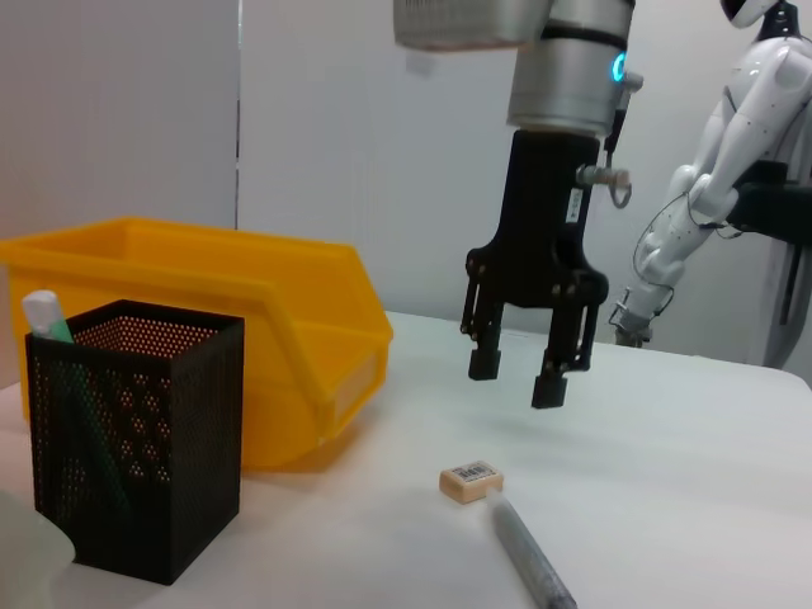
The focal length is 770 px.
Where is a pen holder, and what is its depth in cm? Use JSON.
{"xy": [136, 405], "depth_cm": 33.6}
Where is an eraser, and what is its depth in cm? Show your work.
Pixel: (466, 482)
Opposite edges: (440, 490), (502, 474)
Size in pixels = sqrt((502 - 440)**2 + (490 - 474)**2) = 64 px
Physical size ~ 3.8 cm
Depth = focal length * physical size / size in pixels = 770 * 3.8 / 64 = 45.7 cm
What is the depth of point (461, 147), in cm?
83.3
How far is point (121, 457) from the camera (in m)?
0.34
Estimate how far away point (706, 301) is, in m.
2.51
